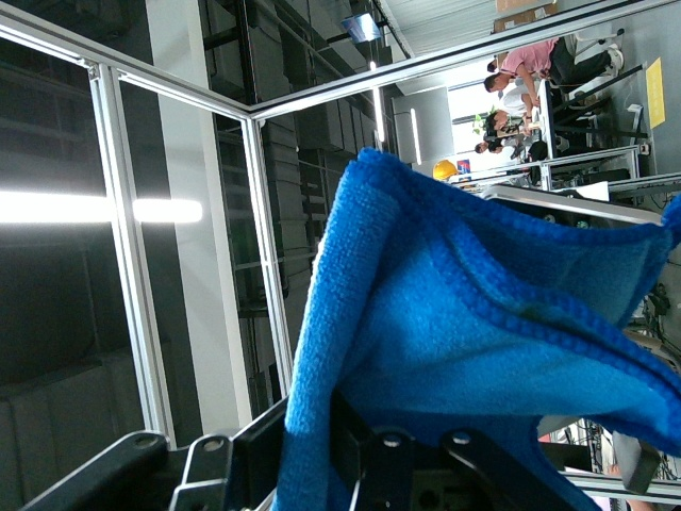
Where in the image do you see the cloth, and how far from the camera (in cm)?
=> (x=478, y=319), 11.5 cm
